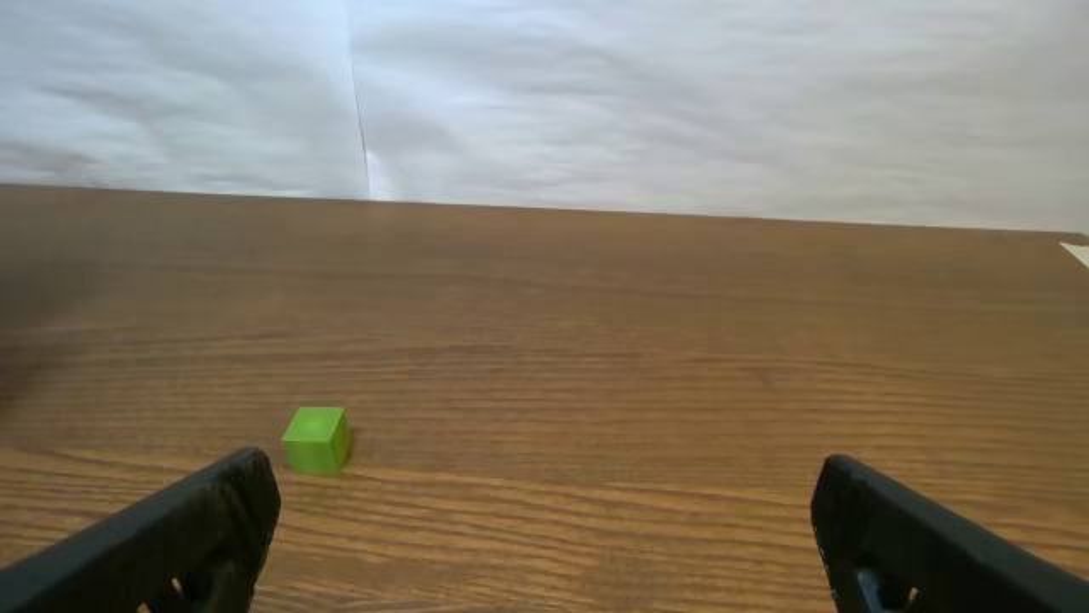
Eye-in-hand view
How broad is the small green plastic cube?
3.6 centimetres
